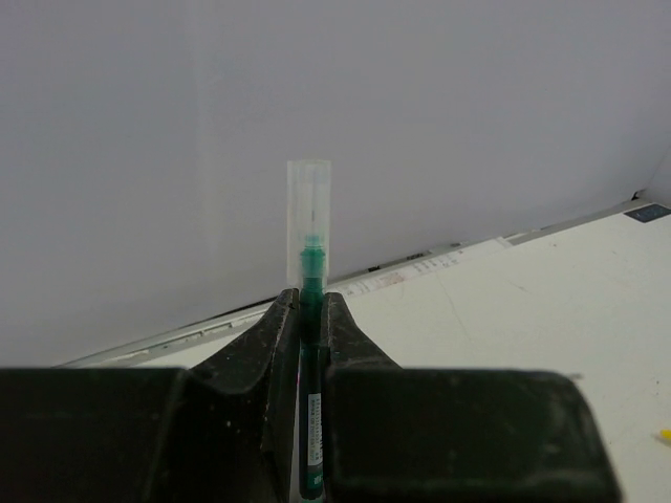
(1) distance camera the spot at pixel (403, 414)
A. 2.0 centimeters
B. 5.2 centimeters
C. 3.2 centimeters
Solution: C
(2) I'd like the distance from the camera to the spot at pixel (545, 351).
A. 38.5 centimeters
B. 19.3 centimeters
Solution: A
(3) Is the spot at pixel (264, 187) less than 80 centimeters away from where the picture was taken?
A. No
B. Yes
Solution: B
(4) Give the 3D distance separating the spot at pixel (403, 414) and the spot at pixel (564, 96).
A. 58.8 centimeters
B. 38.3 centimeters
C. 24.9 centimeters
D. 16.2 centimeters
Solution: A
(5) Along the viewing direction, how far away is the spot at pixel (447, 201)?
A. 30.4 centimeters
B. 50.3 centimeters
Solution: B
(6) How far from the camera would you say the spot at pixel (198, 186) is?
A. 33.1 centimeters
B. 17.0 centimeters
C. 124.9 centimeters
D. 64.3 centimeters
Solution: A
